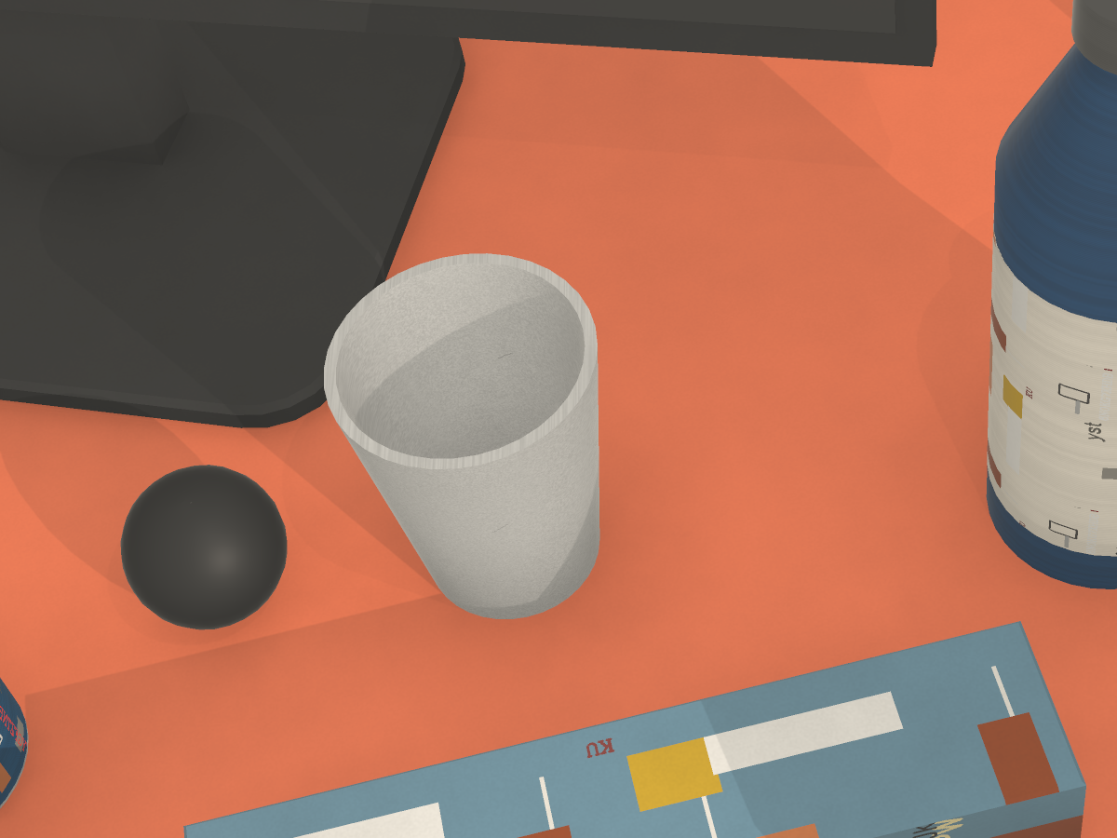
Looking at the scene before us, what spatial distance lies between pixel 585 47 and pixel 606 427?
0.16 m

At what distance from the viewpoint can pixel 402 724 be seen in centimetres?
52.4

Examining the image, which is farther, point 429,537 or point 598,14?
point 598,14

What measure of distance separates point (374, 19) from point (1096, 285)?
222 millimetres

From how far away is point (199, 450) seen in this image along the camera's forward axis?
589 mm

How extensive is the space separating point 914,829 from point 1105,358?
0.11m

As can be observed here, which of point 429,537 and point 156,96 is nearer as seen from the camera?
point 429,537

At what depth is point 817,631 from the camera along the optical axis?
52.3 cm

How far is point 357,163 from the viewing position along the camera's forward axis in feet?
2.09

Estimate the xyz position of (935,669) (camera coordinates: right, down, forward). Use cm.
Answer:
(8.5, 5.7, 46.7)

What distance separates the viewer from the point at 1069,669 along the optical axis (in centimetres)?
50.6

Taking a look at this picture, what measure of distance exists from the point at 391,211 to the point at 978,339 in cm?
17.8

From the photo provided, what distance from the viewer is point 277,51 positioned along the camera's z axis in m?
0.67

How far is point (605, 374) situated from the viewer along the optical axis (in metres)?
0.58

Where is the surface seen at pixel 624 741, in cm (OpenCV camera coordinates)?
(1.5, 7.3, 46.7)

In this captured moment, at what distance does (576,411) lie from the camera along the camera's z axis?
0.48m

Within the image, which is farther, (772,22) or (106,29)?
(106,29)

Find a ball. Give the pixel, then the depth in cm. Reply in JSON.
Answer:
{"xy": [204, 547], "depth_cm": 51.9}
